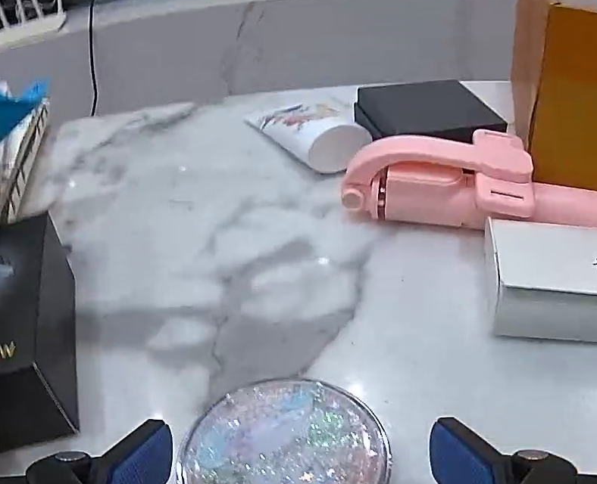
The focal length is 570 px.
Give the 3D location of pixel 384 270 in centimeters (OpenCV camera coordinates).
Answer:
(4.0, 1.3, 26.3)

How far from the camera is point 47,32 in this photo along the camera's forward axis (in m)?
1.150

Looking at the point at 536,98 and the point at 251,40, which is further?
the point at 251,40

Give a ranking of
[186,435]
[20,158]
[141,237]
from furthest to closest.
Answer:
[20,158] → [141,237] → [186,435]

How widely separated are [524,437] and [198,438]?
116 mm

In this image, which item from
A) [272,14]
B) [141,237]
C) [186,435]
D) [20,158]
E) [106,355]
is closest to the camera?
[186,435]

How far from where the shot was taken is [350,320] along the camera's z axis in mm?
238

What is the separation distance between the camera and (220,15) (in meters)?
1.174

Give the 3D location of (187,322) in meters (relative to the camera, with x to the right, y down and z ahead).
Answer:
(-0.049, 0.035, 0.244)

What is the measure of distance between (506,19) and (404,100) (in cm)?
110.1

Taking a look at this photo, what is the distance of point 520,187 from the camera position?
0.247 metres

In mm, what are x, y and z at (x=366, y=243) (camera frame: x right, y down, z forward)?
(34, 0, 280)

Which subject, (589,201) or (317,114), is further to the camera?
(317,114)

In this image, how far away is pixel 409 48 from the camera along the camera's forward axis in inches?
49.73

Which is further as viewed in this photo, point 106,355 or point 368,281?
point 368,281

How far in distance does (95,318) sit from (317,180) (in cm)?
15.1

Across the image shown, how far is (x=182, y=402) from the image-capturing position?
0.208 metres

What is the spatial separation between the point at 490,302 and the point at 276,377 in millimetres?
95

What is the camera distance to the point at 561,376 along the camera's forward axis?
20.3cm

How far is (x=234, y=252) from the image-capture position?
0.281m

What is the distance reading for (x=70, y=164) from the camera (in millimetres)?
378

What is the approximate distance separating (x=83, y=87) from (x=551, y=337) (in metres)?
1.242

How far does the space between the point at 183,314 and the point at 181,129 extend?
7.73 inches
